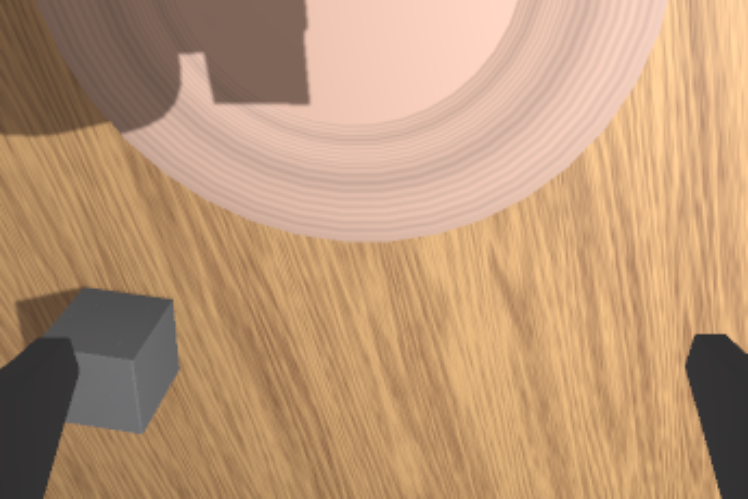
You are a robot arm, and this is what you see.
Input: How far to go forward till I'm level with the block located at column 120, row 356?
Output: ~16.0 cm
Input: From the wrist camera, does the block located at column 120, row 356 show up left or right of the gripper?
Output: Left
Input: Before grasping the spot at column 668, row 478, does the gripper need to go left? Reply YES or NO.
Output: NO
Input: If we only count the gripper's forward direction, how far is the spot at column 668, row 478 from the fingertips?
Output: ~15.8 cm
